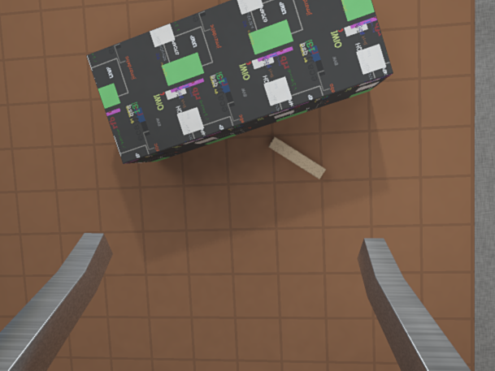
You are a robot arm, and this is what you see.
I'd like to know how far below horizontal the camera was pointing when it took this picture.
81°.

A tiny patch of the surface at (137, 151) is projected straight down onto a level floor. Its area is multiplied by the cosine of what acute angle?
0°.

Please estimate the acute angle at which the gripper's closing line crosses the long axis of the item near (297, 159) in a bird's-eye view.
32°.

